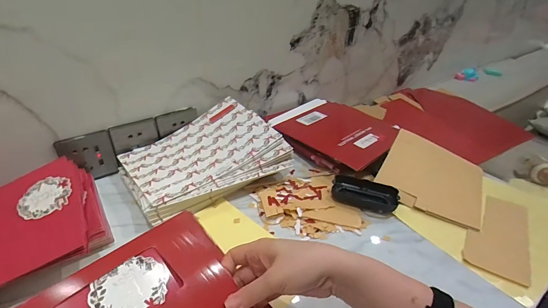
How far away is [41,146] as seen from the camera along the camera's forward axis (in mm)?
512

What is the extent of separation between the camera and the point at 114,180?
1.908 ft

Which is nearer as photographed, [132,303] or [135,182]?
[132,303]

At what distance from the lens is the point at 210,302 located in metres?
0.320

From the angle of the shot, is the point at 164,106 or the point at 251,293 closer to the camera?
the point at 251,293

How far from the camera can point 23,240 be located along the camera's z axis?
1.283 feet

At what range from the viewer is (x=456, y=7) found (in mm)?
1113

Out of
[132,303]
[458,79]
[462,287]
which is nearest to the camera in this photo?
[132,303]

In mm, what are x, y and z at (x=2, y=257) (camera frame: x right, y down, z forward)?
(-332, 127, 376)

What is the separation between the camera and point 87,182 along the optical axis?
1.677 ft

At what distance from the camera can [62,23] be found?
46.2cm

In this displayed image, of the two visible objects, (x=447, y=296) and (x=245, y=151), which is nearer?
(x=447, y=296)

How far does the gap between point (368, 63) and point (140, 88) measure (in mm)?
662

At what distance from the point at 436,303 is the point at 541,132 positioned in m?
1.725

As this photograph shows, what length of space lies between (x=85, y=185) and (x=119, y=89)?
17.5cm

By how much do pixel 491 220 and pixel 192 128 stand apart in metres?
0.604

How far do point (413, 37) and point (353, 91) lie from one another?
0.291 metres

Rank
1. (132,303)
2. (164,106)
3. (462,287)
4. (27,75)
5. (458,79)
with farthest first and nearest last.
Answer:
(458,79)
(164,106)
(27,75)
(462,287)
(132,303)

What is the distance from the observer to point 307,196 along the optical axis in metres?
0.545

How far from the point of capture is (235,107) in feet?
2.140

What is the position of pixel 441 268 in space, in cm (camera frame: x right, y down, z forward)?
(23.4, 15.9, 42.9)

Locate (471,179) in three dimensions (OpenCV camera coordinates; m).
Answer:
(0.368, 0.047, 0.574)

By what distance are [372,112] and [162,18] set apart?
2.224 feet
